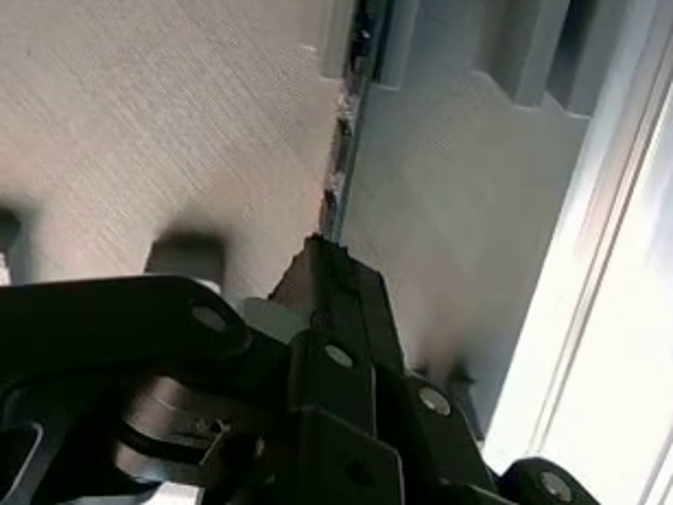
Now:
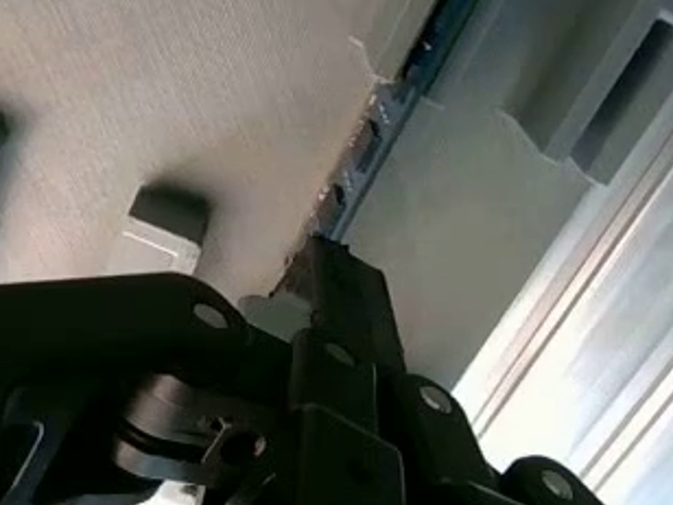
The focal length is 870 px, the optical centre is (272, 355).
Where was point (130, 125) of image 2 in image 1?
[125, 188]
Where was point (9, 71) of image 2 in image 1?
[4, 170]
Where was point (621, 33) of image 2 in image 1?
out of view
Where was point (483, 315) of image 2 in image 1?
[522, 274]
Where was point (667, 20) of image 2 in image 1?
out of view
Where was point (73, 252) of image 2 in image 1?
hidden
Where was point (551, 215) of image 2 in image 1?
[559, 157]
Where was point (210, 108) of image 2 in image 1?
[193, 150]
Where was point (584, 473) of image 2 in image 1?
out of view
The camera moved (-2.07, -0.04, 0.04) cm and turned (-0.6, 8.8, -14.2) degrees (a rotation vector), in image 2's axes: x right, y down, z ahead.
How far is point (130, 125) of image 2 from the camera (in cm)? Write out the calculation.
Match in image 1: (125, 188)
Lens distortion: small
With the camera's turn undone = (125, 188) rotated by (0.6, -8.8, 14.2) degrees = (33, 124)
Shift in x = 33 - 130 = -97 px
Pixels from centre = 33 - 272 = -239 px
Depth = (focal length * move right - pixels from centre * move ahead) / shift = (870 * (-2.07) - (-239) * 0.04) / (-97) = (-1800.9 - (-9.56)) / (-97) = -1791.34 / (-97) = 18.5 cm
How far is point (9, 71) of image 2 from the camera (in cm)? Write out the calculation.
Match in image 1: (4, 170)
Lens distortion: small
With the camera's turn undone = (4, 170) rotated by (0.6, -8.8, 14.2) degrees = (-91, 69)
Shift in x = -91 - 9 = -100 px
Pixels from centre = -91 - 272 = -363 px
Depth = (focal length * move right - pixels from centre * move ahead) / shift = (870 * (-2.07) - (-363) * 0.04) / (-100) = (-1800.9 - (-14.52)) / (-100) = -1786.38 / (-100) = 17.9 cm
